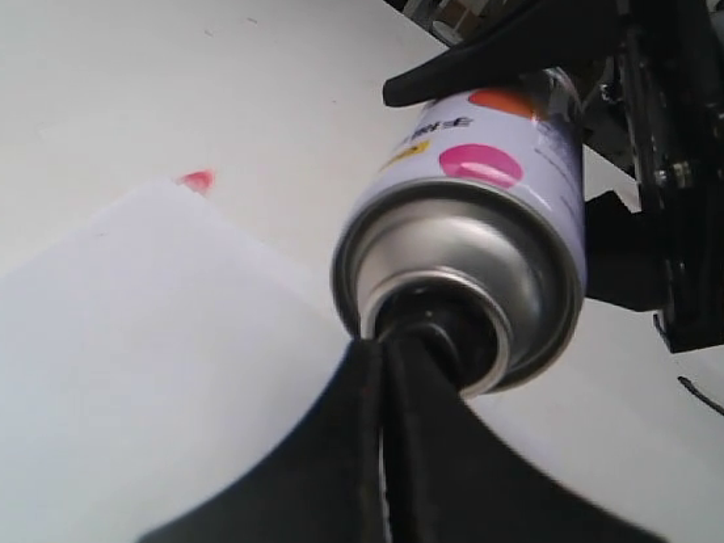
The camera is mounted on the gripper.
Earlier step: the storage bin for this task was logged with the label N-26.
Q1. 7m — is point (446, 28) closer than that to the camera? Answer yes or no.
A1. yes

Q2. Please compute the straight-line distance between the point at (488, 236) and the black nozzle at (459, 327). In metres, please. Roughly is fine.
A2. 0.02m

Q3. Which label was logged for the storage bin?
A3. The storage bin was logged with the label N-26.

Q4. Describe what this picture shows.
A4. Black gripper-like parts hold a metal can with colourful dots over a white surface that has a small red mark on it.

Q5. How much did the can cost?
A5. Can't tell from the photo.

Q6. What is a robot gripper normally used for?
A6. It is used to grasp, hold and move objects.

Q7. Looking at this photo, what's the depth of the black nozzle at (459, 327)? In metres, please. Roughly is fine.
A7. 0.12m

